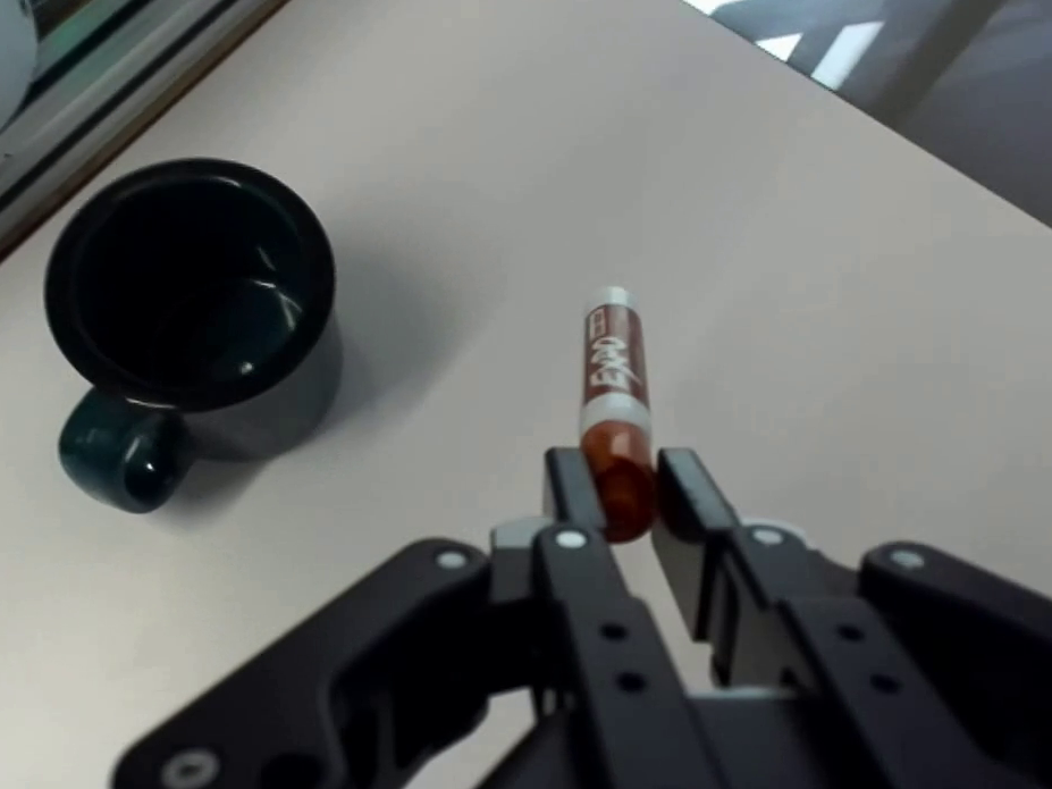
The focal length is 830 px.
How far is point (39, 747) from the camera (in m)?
0.336
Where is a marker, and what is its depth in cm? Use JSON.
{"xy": [614, 363], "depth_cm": 18.9}
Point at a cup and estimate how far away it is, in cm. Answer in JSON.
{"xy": [278, 385], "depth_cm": 28.9}
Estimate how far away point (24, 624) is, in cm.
34.9
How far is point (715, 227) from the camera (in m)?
0.430
